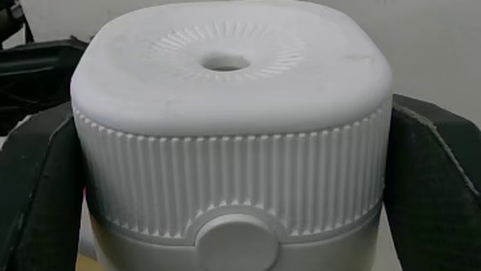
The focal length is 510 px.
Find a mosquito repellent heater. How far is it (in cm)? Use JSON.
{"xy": [233, 137], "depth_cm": 7.4}
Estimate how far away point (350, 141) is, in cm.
7.6
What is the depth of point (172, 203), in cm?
7.8
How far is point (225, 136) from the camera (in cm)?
7.4
